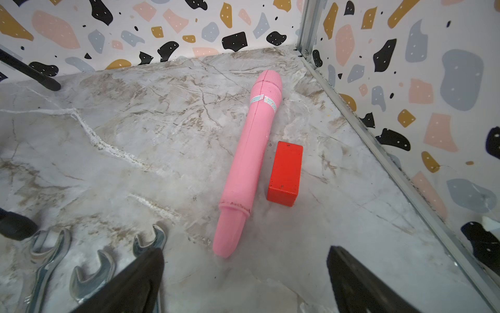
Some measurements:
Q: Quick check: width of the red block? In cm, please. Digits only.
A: 3
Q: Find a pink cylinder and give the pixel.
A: (251, 163)
